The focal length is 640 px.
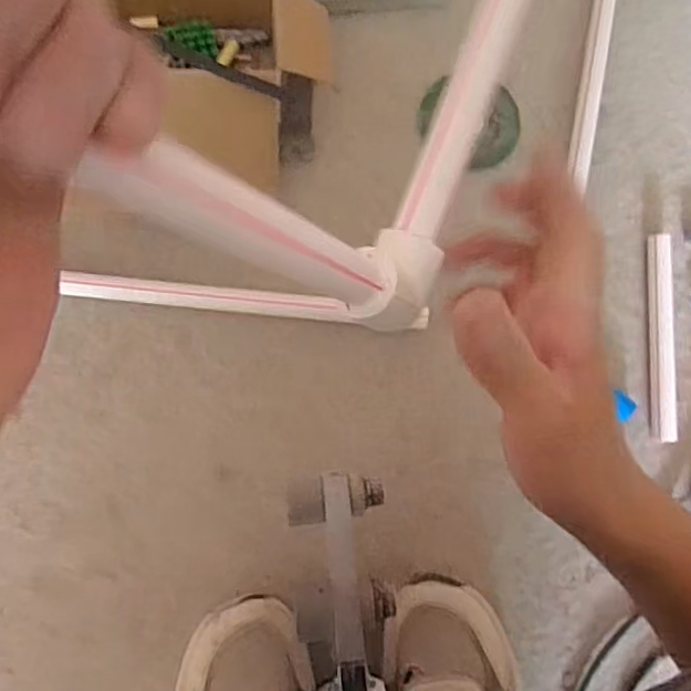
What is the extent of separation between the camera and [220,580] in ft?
1.80

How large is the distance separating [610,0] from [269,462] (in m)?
0.52

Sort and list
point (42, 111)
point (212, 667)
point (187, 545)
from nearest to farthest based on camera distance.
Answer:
point (42, 111)
point (212, 667)
point (187, 545)

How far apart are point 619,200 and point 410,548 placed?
1.207 ft

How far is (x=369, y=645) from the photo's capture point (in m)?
0.53

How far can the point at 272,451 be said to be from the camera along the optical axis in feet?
1.84

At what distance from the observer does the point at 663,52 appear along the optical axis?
0.58 metres

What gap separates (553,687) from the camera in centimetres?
54.6

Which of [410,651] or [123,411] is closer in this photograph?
[410,651]

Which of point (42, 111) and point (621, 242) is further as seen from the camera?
point (621, 242)

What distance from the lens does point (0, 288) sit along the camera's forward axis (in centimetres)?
12.7

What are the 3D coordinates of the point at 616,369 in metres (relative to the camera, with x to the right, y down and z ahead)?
(0.248, 0.021, 0.585)

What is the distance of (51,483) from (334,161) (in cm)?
36.6

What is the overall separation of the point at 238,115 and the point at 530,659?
1.660ft

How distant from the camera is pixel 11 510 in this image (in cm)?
54.3

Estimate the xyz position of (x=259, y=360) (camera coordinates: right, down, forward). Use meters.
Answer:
(-0.074, 0.012, 0.561)

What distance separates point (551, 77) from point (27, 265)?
57.7 centimetres

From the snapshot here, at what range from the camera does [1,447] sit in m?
0.55

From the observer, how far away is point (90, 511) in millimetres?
552

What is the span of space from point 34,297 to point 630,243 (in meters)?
0.56

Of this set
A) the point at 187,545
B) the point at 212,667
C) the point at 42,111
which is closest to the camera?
the point at 42,111

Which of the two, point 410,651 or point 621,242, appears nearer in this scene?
point 410,651

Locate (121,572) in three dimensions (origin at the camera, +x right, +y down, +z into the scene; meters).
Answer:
(-0.184, 0.184, 0.547)
